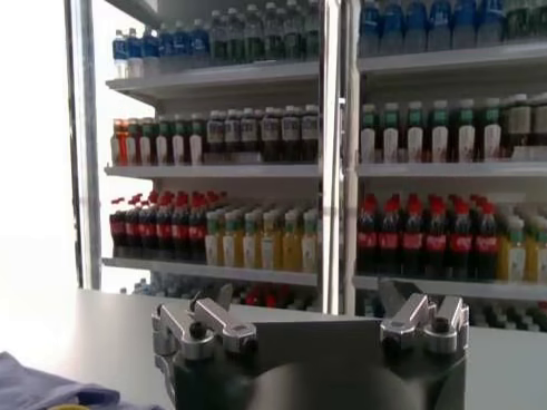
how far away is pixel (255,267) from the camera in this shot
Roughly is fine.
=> Around 51 inches.
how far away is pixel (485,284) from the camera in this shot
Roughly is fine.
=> Around 40 inches.
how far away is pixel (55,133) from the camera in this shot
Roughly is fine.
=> Around 95 inches.
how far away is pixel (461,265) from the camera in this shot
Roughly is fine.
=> Around 42 inches.
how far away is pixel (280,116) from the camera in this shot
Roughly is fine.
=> Around 51 inches.
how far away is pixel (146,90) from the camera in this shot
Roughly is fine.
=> Around 60 inches.
